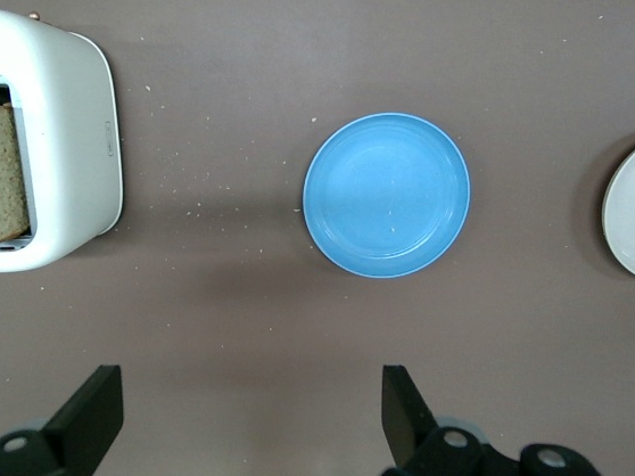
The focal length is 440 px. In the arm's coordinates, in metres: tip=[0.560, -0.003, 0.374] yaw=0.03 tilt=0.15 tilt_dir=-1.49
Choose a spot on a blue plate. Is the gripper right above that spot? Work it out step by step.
Blue plate: at (387, 182)
Spot straight below the gripper: (270, 186)
Error right in the picture ≈ 0.141 m
Error up in the picture ≈ 0.003 m
Picture right, in the arm's axes = (cos(yaw), sin(yaw)) = (cos(0.03), sin(0.03)) = (1.000, 0.030)
Picture up, in the arm's axes = (-sin(yaw), cos(yaw)) = (-0.030, 1.000)
Move = error right × picture right + error up × picture up = 0.141 × (1.000, 0.030) + 0.003 × (-0.030, 1.000) = (0.141, 0.007) m
Target = tip + move = (0.560, -0.003) + (0.141, 0.007) = (0.701, 0.004) m
Length of the move = √(0.141² + 0.007²) = 0.141 m
Lined up (within 0.02 m)? 0.141 ≥ 0.02, so no
